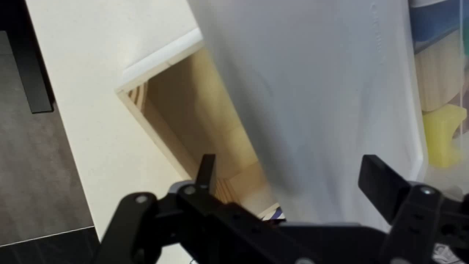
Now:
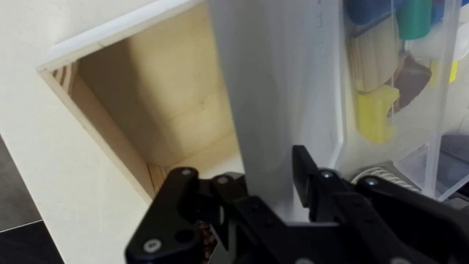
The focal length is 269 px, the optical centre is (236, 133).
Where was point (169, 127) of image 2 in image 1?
[222, 143]
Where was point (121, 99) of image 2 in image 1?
[180, 114]
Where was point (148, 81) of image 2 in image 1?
[205, 97]
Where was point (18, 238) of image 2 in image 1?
[62, 244]
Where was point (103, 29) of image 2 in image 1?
[169, 48]
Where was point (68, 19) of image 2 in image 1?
[139, 39]
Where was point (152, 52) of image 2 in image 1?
[211, 70]
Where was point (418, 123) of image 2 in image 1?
out of view
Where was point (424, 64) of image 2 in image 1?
out of view
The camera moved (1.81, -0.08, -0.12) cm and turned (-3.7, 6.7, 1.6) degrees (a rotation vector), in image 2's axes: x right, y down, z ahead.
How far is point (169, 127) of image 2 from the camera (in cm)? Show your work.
Same point in image 1: (222, 143)
Lens distortion: small
With the camera's turn undone = (222, 143) rotated by (3.7, -6.7, -1.6) degrees = (190, 126)
Disparity in x = 190 - 169 = 21 px
Pixels from centre = 190 - 236 = -46 px
Depth = (focal length · move right - pixels from centre · move ahead) / disparity = (269 · 1.81 - (-46) · (-0.12)) / 21 = (486.89 - 5.52) / 21 = 481.37 / 21 = 22.9 cm
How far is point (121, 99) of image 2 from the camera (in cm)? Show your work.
Same point in image 1: (180, 114)
Lens distortion: small
With the camera's turn undone = (180, 114) rotated by (3.7, -6.7, -1.6) degrees = (145, 98)
Disparity in x = 145 - 121 = 24 px
Pixels from centre = 145 - 236 = -91 px
Depth = (focal length · move right - pixels from centre · move ahead) / disparity = (269 · 1.81 - (-91) · (-0.12)) / 24 = (486.89 - 10.92) / 24 = 475.97 / 24 = 19.8 cm
